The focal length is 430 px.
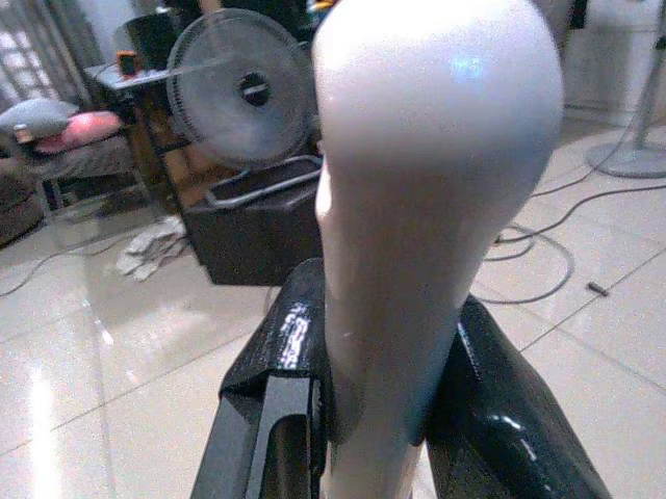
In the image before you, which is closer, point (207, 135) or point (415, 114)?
point (415, 114)

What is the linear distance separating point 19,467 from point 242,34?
1.19m

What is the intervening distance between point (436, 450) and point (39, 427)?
4.241 feet

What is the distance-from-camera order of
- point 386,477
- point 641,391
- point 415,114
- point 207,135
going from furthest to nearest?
point 207,135
point 641,391
point 386,477
point 415,114

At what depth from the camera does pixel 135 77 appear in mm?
1312

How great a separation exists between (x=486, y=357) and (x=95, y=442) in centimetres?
116.9

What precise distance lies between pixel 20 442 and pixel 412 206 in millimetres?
1314

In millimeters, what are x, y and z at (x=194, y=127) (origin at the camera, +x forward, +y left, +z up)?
(1128, 377, 331)

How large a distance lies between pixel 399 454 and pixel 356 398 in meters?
0.02

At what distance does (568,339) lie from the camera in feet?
3.33

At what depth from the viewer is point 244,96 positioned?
1.17 m

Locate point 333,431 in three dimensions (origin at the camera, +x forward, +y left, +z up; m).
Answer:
(0.073, 0.000, -0.031)

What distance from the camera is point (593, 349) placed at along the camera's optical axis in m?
0.98

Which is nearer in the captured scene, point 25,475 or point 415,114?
point 415,114

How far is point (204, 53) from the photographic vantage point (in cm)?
111.1

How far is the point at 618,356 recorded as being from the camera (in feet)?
3.15

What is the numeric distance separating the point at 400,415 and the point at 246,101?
122.8 cm

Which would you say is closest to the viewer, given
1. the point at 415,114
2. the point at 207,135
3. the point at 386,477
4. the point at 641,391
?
the point at 415,114

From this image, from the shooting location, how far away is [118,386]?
111.8 centimetres

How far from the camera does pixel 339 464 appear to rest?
7.9 centimetres

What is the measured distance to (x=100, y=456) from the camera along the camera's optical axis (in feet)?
3.12

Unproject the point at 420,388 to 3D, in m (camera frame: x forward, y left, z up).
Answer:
(0.062, -0.013, -0.020)
